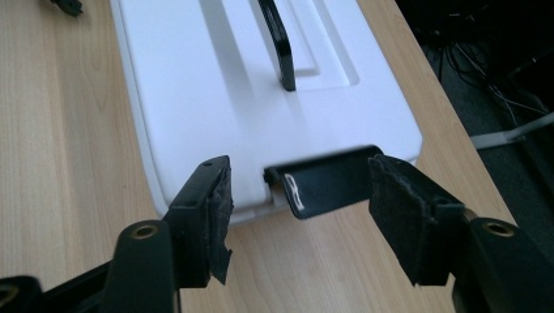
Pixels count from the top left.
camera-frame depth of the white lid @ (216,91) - 0.159 m
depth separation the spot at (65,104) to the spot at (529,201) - 1.081 m
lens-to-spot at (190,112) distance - 0.150 m
